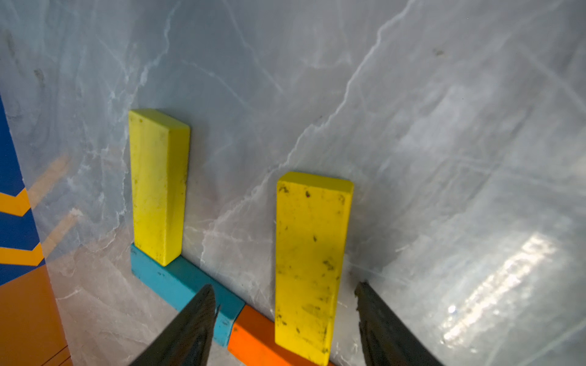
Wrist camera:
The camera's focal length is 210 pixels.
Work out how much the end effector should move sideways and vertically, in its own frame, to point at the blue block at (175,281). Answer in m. 0.074 metres to the left and 0.030 metres down
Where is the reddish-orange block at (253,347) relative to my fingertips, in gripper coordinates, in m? 0.021 metres to the left, 0.054 metres down and 0.007 metres forward
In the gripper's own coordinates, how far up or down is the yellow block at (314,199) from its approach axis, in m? 0.046 metres up
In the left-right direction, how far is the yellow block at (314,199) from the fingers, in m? 0.010 metres to the right
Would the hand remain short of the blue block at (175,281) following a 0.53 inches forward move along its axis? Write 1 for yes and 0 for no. 1
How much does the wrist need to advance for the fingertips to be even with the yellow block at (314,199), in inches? 0.2 inches
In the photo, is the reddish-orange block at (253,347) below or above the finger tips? below
